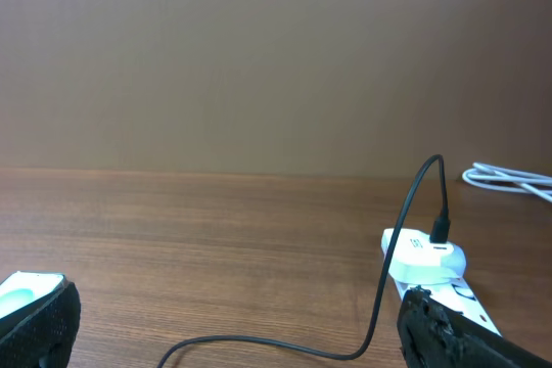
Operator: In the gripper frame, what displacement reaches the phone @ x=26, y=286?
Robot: 23.7 centimetres left, 18.3 centimetres down, 20.8 centimetres forward
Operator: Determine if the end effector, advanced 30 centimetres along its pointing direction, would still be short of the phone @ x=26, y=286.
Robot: no
